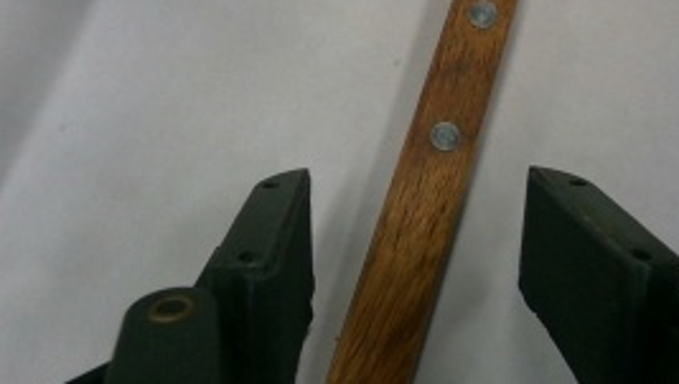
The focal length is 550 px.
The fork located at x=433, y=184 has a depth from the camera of 0.112 m.
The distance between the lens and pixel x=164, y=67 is 0.131 m.
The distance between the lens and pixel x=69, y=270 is 0.128 m.
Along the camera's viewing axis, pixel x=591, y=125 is 0.120 m out.
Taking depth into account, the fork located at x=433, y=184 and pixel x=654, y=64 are 0.060 m apart.
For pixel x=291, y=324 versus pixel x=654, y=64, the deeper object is pixel x=654, y=64.
